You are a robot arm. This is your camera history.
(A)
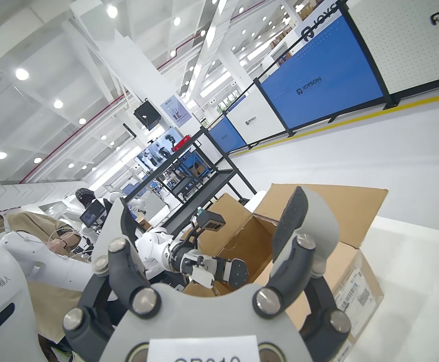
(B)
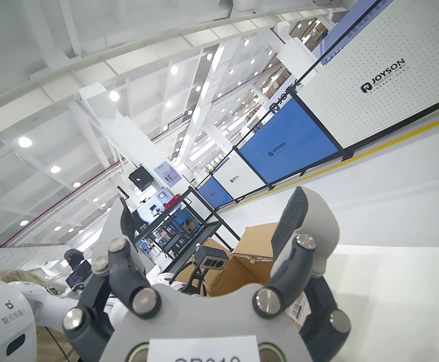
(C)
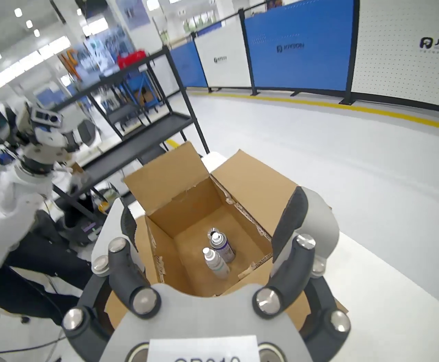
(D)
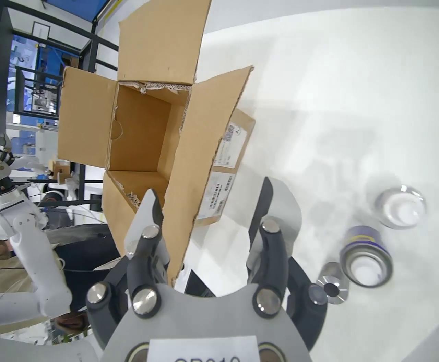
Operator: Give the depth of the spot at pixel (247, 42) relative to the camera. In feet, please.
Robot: approx. 1.1 ft
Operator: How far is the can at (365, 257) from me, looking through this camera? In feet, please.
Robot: approx. 0.5 ft
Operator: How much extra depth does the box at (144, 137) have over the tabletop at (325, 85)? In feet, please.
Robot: approx. 0.8 ft
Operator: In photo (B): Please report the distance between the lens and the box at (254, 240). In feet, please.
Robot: approx. 1.9 ft
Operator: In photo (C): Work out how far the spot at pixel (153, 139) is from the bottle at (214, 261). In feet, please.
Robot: approx. 2.3 ft
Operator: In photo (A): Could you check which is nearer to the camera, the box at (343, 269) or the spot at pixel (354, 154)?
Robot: the box at (343, 269)
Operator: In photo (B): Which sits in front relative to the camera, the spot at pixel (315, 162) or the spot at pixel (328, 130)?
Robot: the spot at pixel (328, 130)
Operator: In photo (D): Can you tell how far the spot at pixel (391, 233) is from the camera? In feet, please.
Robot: approx. 0.6 ft
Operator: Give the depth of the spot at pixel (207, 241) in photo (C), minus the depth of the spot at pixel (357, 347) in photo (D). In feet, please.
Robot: 1.1 ft
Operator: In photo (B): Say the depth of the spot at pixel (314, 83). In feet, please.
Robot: approx. 6.2 ft
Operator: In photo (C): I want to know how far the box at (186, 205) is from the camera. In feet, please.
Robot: approx. 1.8 ft
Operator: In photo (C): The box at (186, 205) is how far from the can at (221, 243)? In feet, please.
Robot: approx. 0.6 ft
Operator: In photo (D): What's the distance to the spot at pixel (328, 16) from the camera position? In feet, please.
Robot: approx. 0.7 ft
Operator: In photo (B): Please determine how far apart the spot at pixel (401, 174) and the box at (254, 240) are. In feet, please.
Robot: approx. 5.1 ft
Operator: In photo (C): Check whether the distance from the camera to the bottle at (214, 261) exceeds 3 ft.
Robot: nope
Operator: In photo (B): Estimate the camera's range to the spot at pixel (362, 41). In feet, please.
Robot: approx. 4.5 ft
